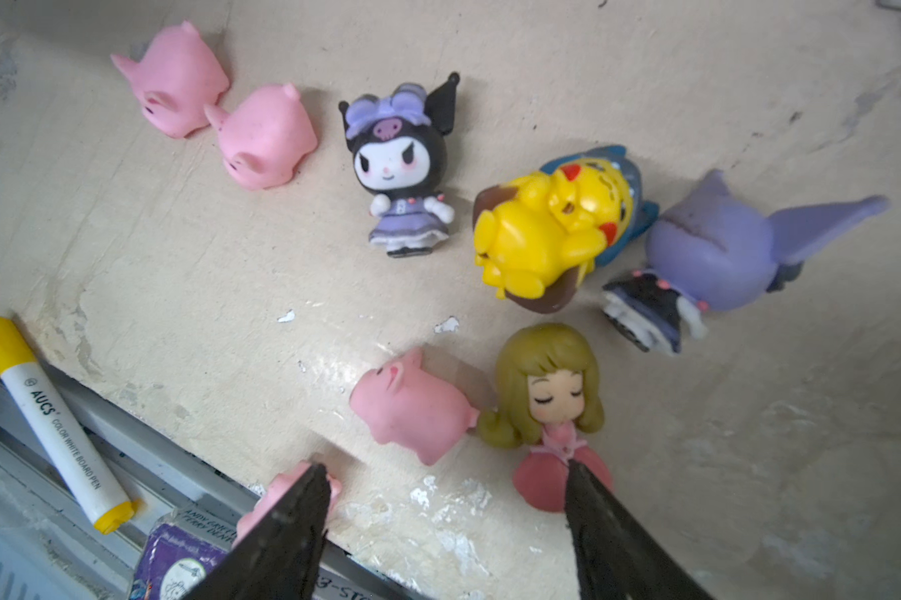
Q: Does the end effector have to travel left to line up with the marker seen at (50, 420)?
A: Yep.
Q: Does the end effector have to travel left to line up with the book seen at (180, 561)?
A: Yep.
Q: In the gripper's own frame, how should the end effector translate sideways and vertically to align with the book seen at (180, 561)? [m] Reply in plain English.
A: Aligning the claw with the book seen at (180, 561) in the end effector's frame takes 0.119 m left and 0.081 m down.
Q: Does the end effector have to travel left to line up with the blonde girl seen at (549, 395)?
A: Nope.
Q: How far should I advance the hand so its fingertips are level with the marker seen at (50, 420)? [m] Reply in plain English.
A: The along-axis distance from the fingertips to the marker seen at (50, 420) works out to 0.075 m.
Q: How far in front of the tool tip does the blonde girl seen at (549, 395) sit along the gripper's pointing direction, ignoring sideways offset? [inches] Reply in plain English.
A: Only counting the approach direction, the blonde girl seen at (549, 395) is forward of the fingertip plane by 0.9 in.
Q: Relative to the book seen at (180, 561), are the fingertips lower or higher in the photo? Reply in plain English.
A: In the photo, the fingertips appear higher than the book seen at (180, 561).
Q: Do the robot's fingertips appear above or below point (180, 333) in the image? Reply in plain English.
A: The robot's fingertips appear below point (180, 333) in the image.
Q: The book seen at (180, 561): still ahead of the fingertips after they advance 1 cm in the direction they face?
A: Yep.
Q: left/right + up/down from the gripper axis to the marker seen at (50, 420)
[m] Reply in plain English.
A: The sideways and vertical offset from the gripper's axis to the marker seen at (50, 420) is 0.212 m left and 0.051 m down.
